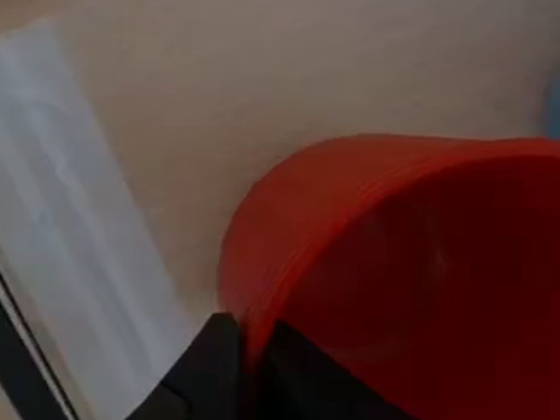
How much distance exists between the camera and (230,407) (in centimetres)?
6.6

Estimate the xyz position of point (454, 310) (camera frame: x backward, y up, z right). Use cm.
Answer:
(-17.3, -3.0, 5.1)

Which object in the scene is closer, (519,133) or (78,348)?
(78,348)

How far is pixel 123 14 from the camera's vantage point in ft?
0.550

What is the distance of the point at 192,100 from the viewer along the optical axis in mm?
179

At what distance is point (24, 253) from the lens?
0.170 meters

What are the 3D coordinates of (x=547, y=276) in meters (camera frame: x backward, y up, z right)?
(-0.146, -0.017, 0.064)

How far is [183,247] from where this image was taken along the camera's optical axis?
7.33 inches

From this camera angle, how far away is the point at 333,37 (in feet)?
0.624

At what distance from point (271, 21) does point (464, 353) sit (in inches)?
4.55

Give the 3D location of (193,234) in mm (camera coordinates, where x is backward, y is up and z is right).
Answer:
(-187, -8, -29)

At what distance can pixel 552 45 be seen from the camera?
21.6cm

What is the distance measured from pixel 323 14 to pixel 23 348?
0.138m

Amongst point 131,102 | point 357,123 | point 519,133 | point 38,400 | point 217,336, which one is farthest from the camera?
point 519,133

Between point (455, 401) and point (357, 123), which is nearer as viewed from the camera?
point (455, 401)

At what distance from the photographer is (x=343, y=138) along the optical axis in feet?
0.625

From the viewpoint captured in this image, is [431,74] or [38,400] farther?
[431,74]

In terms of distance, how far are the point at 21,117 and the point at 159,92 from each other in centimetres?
4.3

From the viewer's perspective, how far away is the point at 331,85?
193 mm

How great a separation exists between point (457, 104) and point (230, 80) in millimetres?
82

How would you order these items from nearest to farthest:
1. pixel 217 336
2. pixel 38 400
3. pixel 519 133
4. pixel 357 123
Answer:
1. pixel 217 336
2. pixel 38 400
3. pixel 357 123
4. pixel 519 133

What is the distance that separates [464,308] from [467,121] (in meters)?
0.074

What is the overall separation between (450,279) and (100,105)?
0.119 meters
